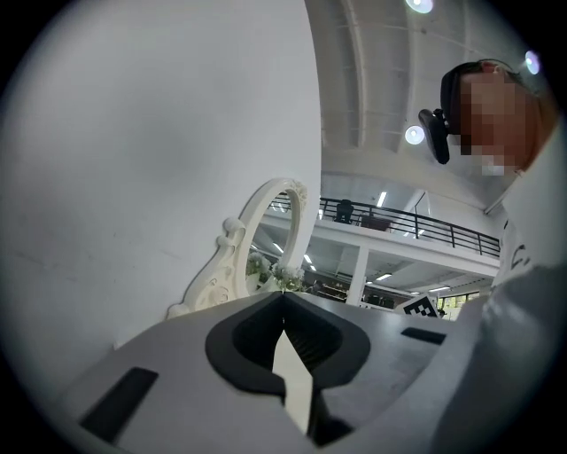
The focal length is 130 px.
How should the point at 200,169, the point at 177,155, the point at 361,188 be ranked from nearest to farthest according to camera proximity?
1. the point at 177,155
2. the point at 200,169
3. the point at 361,188

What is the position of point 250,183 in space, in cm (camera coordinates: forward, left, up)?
(46.2, 11.7, 15.7)

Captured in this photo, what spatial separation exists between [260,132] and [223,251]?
440 mm

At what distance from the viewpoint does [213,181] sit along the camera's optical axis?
1.079ft

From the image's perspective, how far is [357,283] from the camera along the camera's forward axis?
2.540 m

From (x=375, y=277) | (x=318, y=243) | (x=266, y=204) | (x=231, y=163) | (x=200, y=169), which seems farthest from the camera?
(x=375, y=277)

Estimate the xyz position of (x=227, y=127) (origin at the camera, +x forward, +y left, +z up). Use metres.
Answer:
(0.311, 0.157, 0.284)

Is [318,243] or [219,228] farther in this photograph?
[318,243]

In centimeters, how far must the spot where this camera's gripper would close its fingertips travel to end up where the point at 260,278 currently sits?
64.4

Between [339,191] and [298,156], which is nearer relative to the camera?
[298,156]

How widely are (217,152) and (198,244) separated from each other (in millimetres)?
254

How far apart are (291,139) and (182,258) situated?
2.418 ft

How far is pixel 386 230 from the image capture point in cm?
311.0

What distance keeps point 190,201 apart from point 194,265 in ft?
0.563

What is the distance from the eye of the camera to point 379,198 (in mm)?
4750

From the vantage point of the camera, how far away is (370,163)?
4.094 m

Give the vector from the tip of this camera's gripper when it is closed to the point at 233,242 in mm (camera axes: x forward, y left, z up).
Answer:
(277, 156, 8)

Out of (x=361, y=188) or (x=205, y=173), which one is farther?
(x=361, y=188)

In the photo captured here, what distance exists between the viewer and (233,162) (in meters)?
0.373

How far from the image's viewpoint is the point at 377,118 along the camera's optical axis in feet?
10.245

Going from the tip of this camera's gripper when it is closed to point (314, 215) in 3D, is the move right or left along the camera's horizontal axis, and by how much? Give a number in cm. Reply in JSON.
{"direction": "right", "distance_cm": 35.6}

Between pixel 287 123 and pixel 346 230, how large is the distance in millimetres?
3039

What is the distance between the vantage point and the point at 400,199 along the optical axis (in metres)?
4.297

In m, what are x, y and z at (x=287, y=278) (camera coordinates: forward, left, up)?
(0.618, -0.023, -0.247)

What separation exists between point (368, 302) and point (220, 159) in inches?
137.73

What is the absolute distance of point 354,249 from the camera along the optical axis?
3269mm

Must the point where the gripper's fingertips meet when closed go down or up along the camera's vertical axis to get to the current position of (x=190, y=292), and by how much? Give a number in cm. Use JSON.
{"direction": "down", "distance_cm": 11.9}
